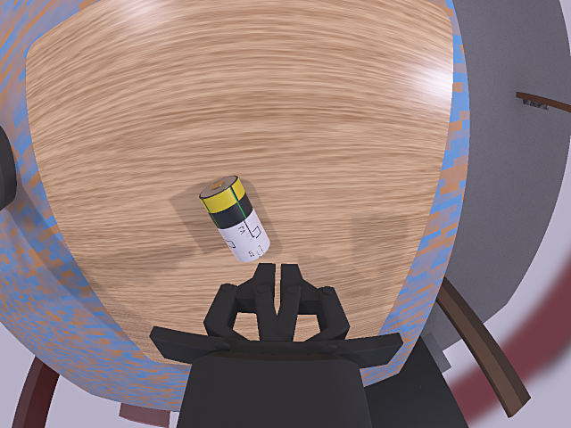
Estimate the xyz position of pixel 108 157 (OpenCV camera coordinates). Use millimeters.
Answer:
(-121, -39, 115)

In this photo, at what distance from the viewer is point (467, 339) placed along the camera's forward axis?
3.348 feet

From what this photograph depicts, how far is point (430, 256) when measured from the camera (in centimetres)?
20.9

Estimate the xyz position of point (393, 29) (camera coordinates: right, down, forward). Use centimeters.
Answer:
(7.2, -12.3, 9.9)

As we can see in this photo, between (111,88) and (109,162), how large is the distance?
5.1cm

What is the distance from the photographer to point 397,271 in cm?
20.7

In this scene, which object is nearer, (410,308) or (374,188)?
(374,188)

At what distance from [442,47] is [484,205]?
1.868m

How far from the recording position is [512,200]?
1329 mm

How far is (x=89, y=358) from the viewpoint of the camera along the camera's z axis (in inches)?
10.01

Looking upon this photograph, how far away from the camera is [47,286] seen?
160 millimetres

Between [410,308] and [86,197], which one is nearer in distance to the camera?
[86,197]

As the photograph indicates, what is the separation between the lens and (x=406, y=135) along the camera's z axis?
0.138m

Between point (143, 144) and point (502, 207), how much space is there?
2408mm

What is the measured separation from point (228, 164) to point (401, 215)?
5.64 inches

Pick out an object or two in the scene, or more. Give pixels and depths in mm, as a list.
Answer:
- battery (235, 218): 123 mm

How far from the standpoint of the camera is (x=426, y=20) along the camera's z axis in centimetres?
9.4

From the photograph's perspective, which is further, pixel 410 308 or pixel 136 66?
pixel 410 308
